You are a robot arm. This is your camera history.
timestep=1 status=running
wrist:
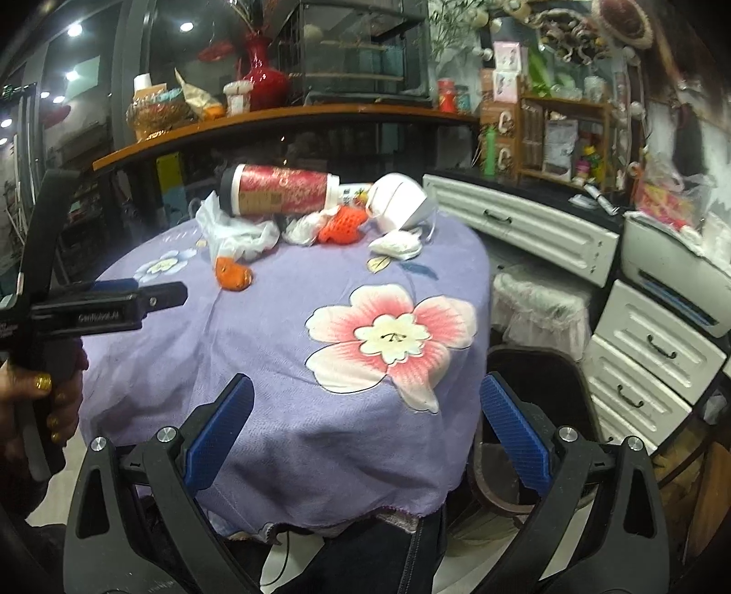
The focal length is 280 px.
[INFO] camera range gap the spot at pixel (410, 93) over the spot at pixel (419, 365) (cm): 81.8
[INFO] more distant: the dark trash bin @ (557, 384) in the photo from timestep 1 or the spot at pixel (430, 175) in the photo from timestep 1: spot at pixel (430, 175) in the photo from timestep 1
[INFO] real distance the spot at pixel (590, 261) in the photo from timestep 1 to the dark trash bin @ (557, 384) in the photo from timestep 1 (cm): 37.6
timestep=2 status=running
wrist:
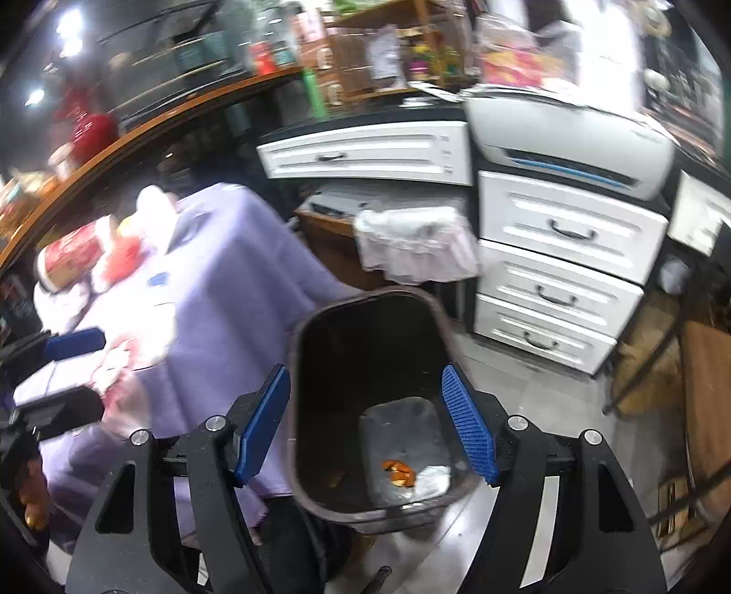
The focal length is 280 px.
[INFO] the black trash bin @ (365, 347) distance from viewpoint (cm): 46.7
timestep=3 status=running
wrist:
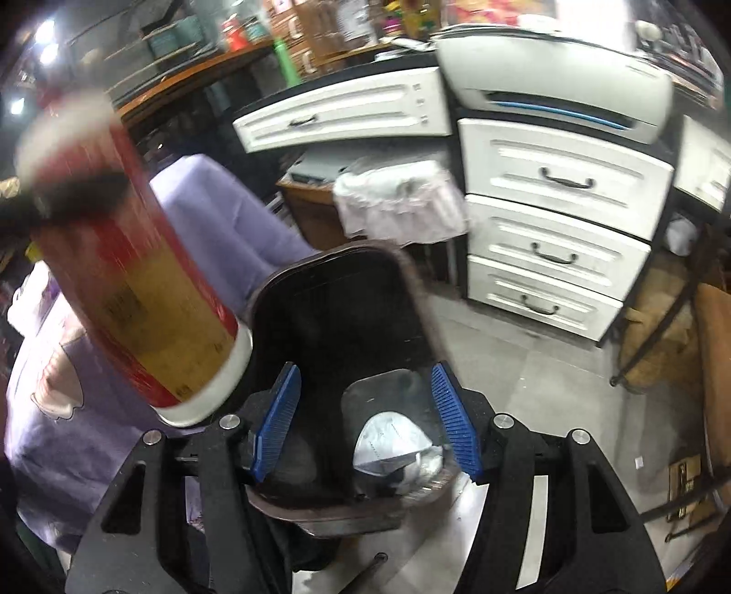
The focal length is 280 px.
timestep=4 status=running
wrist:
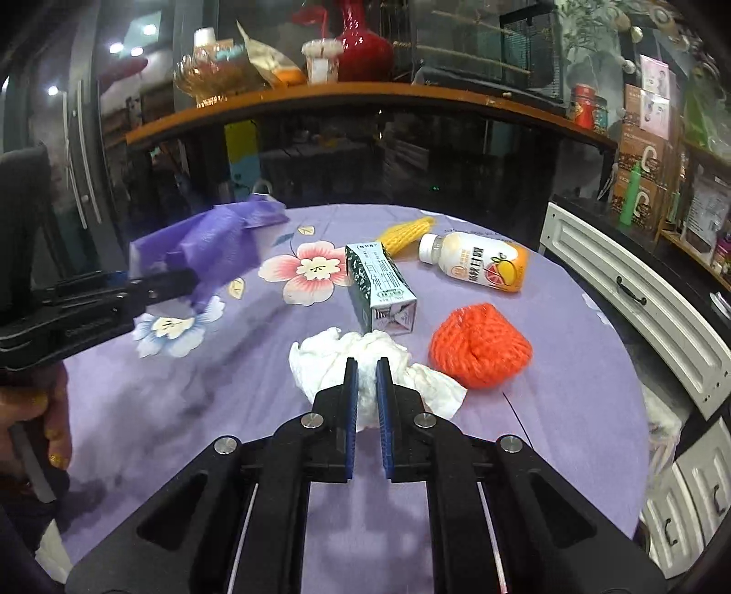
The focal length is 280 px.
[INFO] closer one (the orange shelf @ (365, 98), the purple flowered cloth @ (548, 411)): purple flowered cloth
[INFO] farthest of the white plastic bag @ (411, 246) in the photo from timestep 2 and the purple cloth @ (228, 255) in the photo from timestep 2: white plastic bag
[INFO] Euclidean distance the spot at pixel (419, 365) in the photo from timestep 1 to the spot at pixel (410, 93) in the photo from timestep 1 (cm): 127.5
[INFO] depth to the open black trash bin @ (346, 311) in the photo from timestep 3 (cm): 42.1
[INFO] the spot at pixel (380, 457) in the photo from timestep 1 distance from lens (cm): 19.0
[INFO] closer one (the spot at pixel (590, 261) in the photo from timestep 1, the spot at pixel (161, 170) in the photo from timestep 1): spot at pixel (590, 261) in the photo from timestep 1
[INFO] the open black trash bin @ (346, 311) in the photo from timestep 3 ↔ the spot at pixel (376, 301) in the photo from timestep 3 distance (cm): 5.0
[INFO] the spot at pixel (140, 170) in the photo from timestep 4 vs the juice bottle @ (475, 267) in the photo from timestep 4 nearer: juice bottle @ (475, 267) in the photo from timestep 4
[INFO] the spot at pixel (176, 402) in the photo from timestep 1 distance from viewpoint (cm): 17.3
